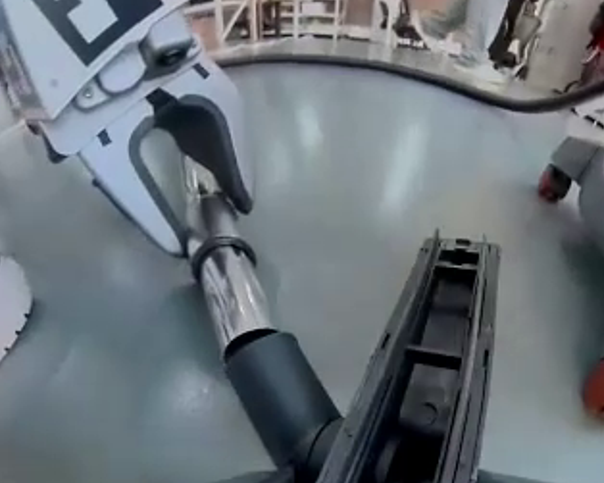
> Give the depth of the spot at pixel [583, 93] relative to the camera.
[A] 29.8 centimeters
[B] 20.9 centimeters
[C] 60.7 centimeters
[D] 42.5 centimeters
[D]
> Which of these is closer to the viewer: the spot at pixel [139, 305] or the spot at pixel [551, 239]?
[A] the spot at pixel [139, 305]
[B] the spot at pixel [551, 239]
[A]
> Let me know the depth of the spot at pixel [579, 293].
[A] 18.7 centimeters
[B] 89.9 centimeters
[C] 41.0 centimeters
[D] 197.2 centimeters
[A]
> Give the depth of the spot at pixel [312, 312] relative to the camera.
[A] 35.1 centimeters
[B] 10.5 centimeters
[C] 64.2 centimeters
[D] 19.2 centimeters
[D]
> Which is more close to camera, the spot at pixel [374, 466] or the spot at pixel [331, 68]?
[A] the spot at pixel [331, 68]
[B] the spot at pixel [374, 466]
[B]
